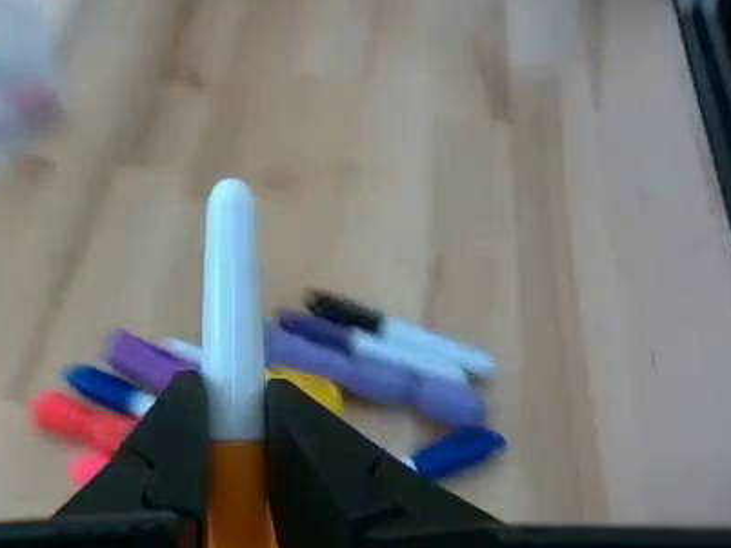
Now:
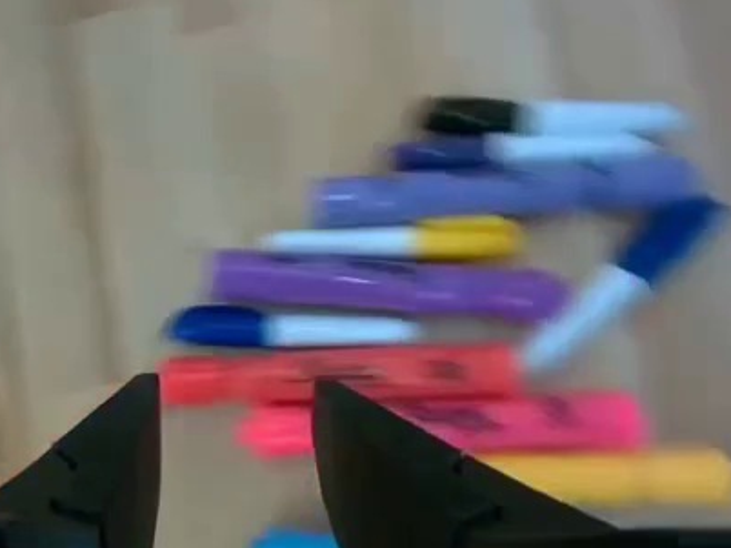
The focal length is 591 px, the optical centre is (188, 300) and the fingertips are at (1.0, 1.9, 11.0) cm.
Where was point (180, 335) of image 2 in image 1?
[72, 381]
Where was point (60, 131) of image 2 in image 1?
[73, 226]
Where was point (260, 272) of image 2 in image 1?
[144, 357]
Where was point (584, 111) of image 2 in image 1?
[423, 336]
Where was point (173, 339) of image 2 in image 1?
[65, 381]
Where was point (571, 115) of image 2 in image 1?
[413, 335]
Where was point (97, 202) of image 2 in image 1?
[70, 276]
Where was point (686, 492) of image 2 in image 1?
out of view
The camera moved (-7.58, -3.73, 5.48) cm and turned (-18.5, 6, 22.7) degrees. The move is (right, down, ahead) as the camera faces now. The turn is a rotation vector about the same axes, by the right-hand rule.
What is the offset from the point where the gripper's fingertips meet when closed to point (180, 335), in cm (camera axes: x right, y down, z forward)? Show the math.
Same point in image 1: (72, 381)
Lens distortion: small
Corrected for the turn = (72, 381) rotated by (18.5, -6, -22.7) degrees = (11, 245)
Shift in x = 11 − 180 = -169 px
Pixels from centre = 11 − 188 = -177 px
Depth = (focal length × move right − pixels from centre × move ahead) / shift = (591 × (-7.58) − (-177) × 5.48) / (-169) = (-4479.78 − (-969.96)) / (-169) = -3509.82 / (-169) = 20.8 cm
Right of the camera = (x − centre x) × depth / focal length = (180 − 188) × 20.8 / 591 = -0.3 cm
Down from the camera = (y − centre y) × depth / focal length = (335 − 300) × 20.8 / 591 = 1.2 cm
Offset = (right, down, depth) − fingertips = (-0.3, 1.2, 20.8) − (1.0, 1.9, 11.0) = (-1.3, -0.7, 9.8) cm
Would closing now pinch that exact spot? no
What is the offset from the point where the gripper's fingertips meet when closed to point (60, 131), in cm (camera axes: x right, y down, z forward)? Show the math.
Same point in image 1: (73, 226)
Lens distortion: small
Corrected for the turn = (73, 226) rotated by (18.5, -6, -22.7) degrees = (-67, 88)
Shift in x = -67 − 60 = -127 px
Pixels from centre = -67 − 188 = -255 px
Depth = (focal length × move right − pixels from centre × move ahead) / shift = (591 × (-7.58) − (-255) × 5.48) / (-127) = (-4479.78 − (-1397.4)) / (-127) = -3082.38 / (-127) = 24.3 cm
Right of the camera = (x − centre x) × depth / focal length = (60 − 188) × 24.3 / 591 = -5.3 cm
Down from the camera = (y − centre y) × depth / focal length = (131 − 300) × 24.3 / 591 = -6.9 cm
Offset = (right, down, depth) − fingertips = (-5.3, -6.9, 24.3) − (1.0, 1.9, 11.0) = (-6.3, -8.8, 13.3) cm
Would closing now pinch that exact spot? no
